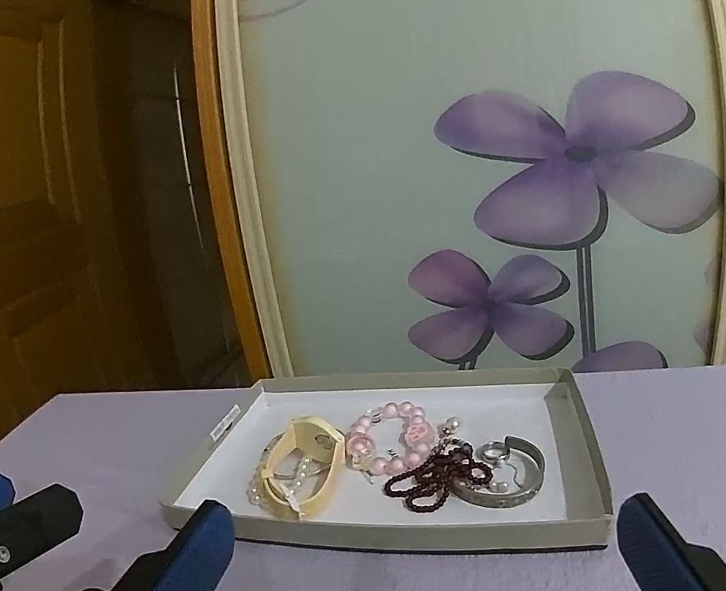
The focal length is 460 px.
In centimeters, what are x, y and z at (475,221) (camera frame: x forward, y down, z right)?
(71.9, -12.0, 17.5)

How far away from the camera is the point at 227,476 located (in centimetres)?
34.4

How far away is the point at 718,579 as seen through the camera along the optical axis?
5.4cm

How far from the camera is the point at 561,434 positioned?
322 millimetres

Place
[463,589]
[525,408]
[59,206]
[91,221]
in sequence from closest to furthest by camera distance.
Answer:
[463,589], [525,408], [59,206], [91,221]

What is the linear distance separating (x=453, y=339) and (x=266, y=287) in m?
0.341

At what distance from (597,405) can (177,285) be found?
2.126m

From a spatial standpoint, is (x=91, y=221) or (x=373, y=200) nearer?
(x=373, y=200)

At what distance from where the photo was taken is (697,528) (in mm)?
198

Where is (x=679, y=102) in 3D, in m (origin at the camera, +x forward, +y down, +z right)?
(0.574, -0.338, 0.487)

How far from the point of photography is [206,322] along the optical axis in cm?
241.6

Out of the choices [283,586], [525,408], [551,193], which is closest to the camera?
[283,586]

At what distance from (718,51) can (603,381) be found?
624 mm

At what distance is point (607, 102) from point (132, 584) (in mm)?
775

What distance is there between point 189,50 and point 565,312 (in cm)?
261.3

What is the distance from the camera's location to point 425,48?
65.3 cm

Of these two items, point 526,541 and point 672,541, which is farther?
point 526,541

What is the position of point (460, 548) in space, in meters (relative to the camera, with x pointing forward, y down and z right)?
(0.229, 0.142, 0.053)

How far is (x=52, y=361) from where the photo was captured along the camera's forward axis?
128.4 cm

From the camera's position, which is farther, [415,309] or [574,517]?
[415,309]

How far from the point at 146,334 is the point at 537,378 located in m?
1.816

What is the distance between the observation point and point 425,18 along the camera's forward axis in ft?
2.091

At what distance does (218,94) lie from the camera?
2.401ft
